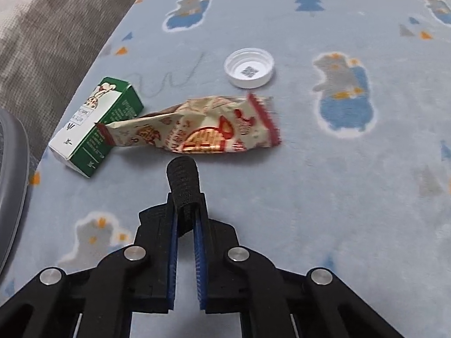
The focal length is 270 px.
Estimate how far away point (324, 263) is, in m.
0.122
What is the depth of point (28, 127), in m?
0.496
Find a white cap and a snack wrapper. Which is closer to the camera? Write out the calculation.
White cap: pixel (250, 67), depth ~ 22.2 cm
Snack wrapper: pixel (208, 123), depth ~ 17.1 cm
Compare the depths: 17.1 < 22.2
Closer to the camera: snack wrapper
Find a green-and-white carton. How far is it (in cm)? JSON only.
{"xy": [78, 143], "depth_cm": 18.7}
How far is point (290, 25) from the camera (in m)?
0.245
